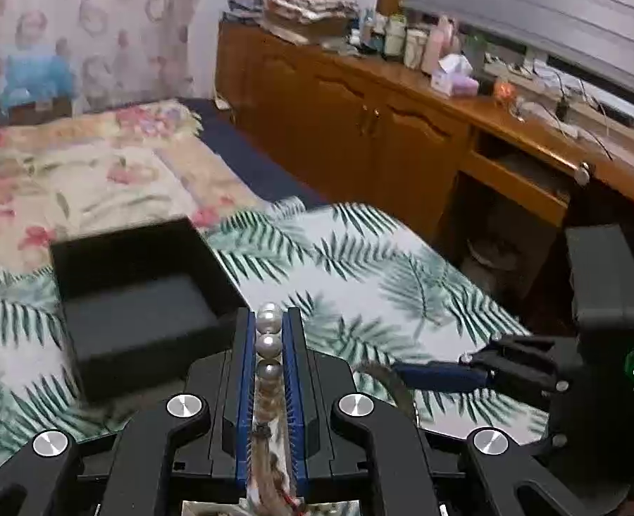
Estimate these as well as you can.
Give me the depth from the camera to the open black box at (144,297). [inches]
14.2
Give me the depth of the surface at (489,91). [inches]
57.6
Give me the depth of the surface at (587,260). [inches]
5.8
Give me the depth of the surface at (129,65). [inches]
72.3
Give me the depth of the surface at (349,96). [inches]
61.5
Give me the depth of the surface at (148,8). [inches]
67.9
